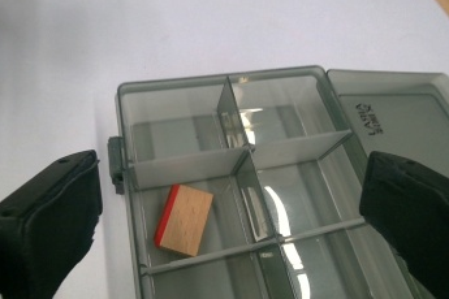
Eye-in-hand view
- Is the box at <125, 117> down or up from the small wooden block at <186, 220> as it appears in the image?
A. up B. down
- A
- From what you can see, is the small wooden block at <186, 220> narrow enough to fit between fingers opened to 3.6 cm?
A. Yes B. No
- A
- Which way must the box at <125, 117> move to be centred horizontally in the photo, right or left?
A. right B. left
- A
